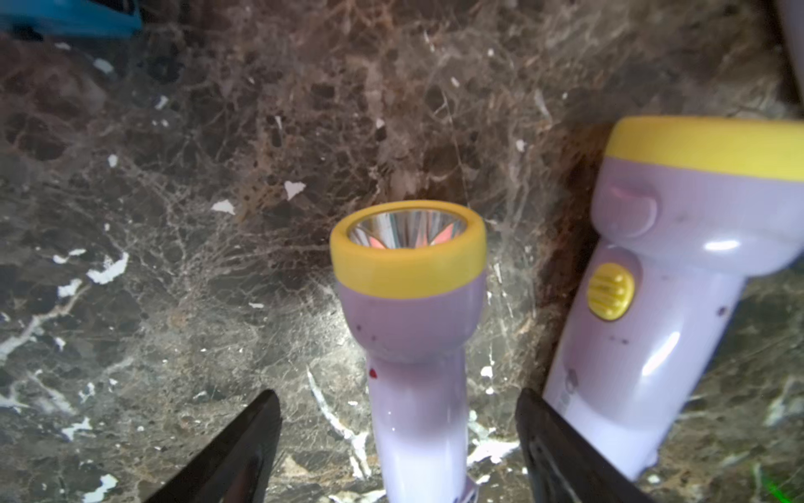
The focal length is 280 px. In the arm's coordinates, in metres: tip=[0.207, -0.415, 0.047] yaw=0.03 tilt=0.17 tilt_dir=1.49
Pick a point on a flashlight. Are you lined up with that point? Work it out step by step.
Flashlight: at (431, 296)
Going straight down, the gripper lands at: (395, 403)
Gap right in the picture ~ 0.008 m
Gap up in the picture ~ 0.045 m
Picture right, in the arm's axes = (cos(yaw), sin(yaw)) = (cos(0.03), sin(0.03)) = (1.000, 0.030)
Picture up, in the arm's axes = (-sin(yaw), cos(yaw)) = (-0.030, 1.000)
Move = gap right * picture right + gap up * picture up = 0.008 * (1.000, 0.030) + 0.045 * (-0.030, 1.000) = (0.007, 0.045) m
Goal = tip + move = (0.207, -0.415) + (0.007, 0.045) = (0.214, -0.370) m
Distance to move = sqrt(0.007**2 + 0.045**2) = 0.046 m
Lined up (within 0.02 m)? 0.046 >= 0.02, so no
